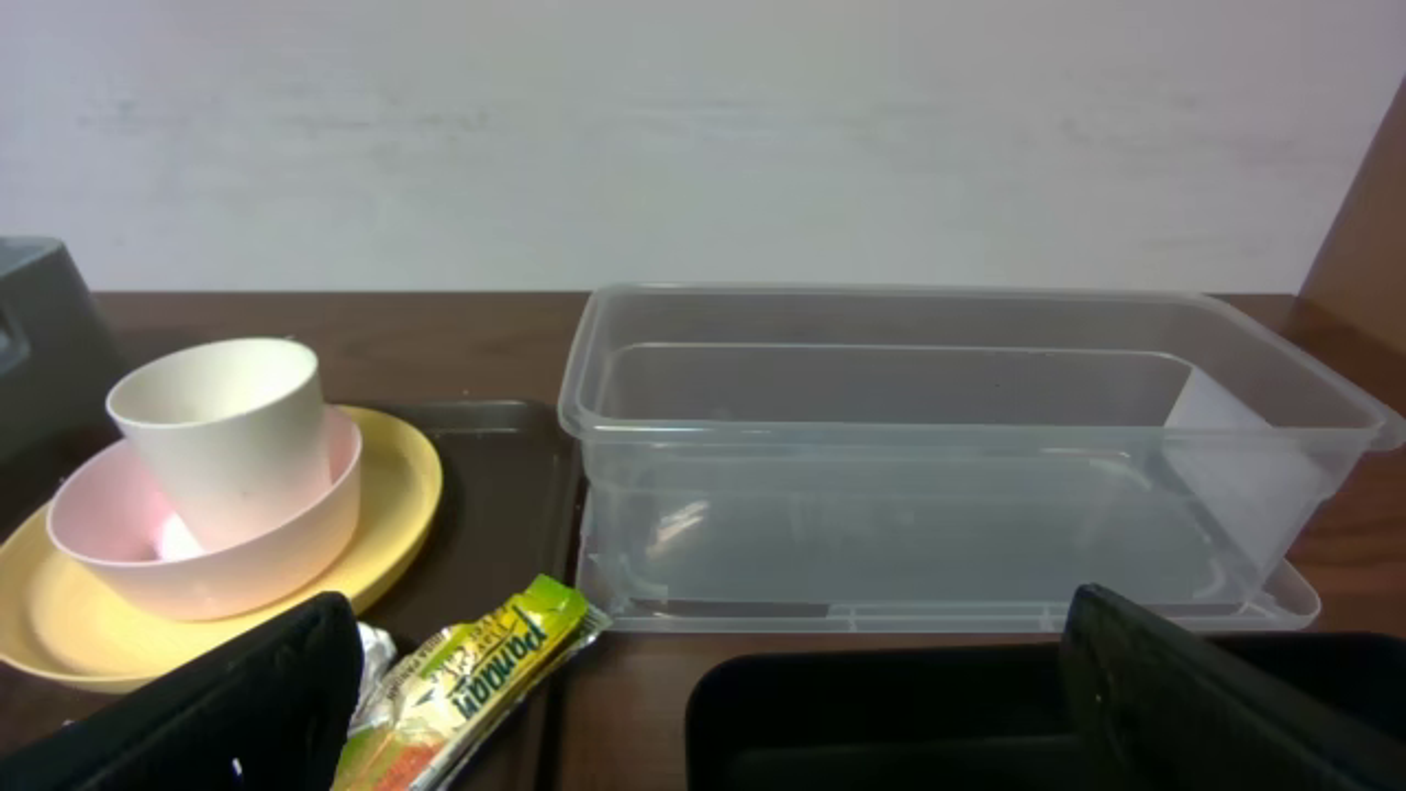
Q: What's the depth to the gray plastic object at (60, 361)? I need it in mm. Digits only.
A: 417
